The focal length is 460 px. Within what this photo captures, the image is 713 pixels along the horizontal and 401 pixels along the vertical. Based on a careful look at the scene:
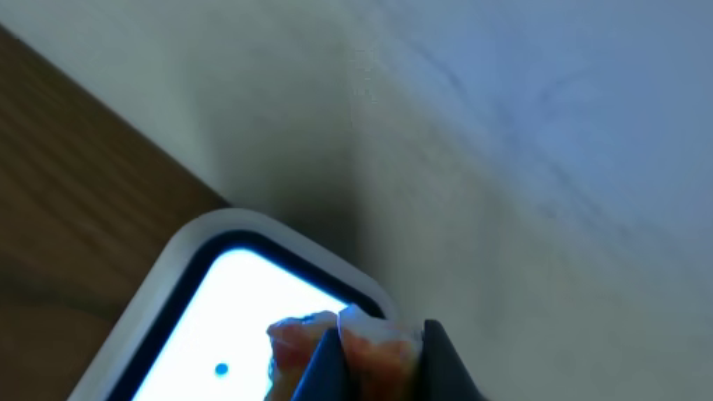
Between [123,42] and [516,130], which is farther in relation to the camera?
[123,42]

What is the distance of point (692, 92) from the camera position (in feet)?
0.44

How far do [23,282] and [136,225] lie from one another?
46 millimetres

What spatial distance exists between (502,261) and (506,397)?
127mm

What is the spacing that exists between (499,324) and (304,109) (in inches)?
5.93

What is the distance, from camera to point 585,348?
0.747 feet

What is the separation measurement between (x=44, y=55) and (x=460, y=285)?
0.23 m

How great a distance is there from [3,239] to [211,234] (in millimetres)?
103

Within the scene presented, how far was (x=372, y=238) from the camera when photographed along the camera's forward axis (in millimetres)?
225

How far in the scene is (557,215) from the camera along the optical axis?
0.18 metres

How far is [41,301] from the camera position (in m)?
0.17

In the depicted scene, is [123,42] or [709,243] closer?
[709,243]

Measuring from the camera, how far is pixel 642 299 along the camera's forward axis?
7.63 inches

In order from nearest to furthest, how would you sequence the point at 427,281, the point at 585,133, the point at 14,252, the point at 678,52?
the point at 678,52 < the point at 585,133 < the point at 14,252 < the point at 427,281

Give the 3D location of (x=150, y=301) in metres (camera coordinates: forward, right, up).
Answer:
(0.120, -0.054, -0.026)

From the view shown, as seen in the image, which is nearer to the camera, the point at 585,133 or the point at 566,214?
the point at 585,133

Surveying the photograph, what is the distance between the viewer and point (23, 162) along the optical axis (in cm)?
19.0

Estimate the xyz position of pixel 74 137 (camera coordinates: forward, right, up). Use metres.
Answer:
(0.206, -0.126, 0.028)

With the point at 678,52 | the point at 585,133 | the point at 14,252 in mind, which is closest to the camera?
the point at 678,52

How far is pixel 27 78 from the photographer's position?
20.5 cm

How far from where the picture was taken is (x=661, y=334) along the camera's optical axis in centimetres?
20.4

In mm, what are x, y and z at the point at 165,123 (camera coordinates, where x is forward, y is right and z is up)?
(217, -90, 36)

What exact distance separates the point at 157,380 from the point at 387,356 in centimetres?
7.3
